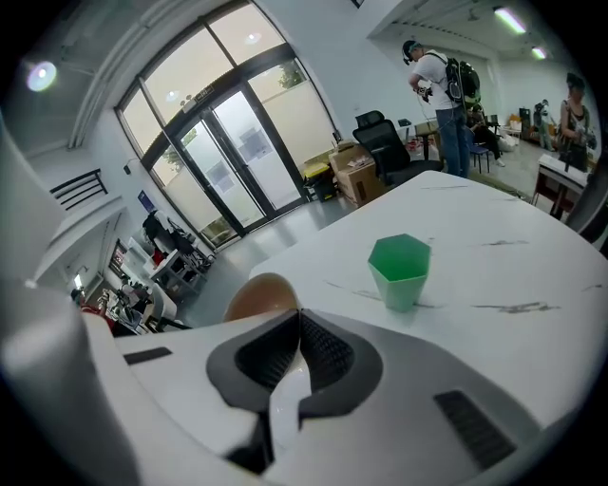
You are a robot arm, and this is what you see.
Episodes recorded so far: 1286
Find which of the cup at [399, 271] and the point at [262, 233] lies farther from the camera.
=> The point at [262, 233].
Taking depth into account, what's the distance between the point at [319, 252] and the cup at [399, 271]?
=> 0.21 m.
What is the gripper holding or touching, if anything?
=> The gripper's tips are right by the rounded tan object, but it isn't clear whether they are touching it.
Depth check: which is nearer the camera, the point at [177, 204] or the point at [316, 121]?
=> The point at [316, 121].
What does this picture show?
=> A fisheye view from a gripper over a white marble-patterned table with a green hexagonal cup and a rounded tan object, in a large room with glass doors and several people in the background.
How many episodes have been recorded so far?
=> 1286 episodes
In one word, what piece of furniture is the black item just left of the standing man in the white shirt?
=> Chair
